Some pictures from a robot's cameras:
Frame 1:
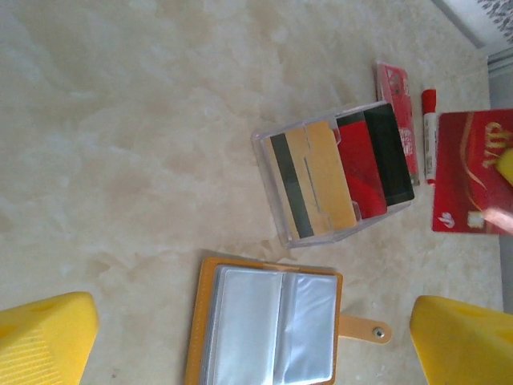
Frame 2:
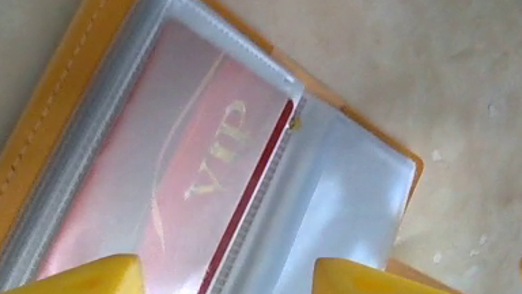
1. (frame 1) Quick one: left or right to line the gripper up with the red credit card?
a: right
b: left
a: right
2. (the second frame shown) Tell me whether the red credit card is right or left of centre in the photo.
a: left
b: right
a: left
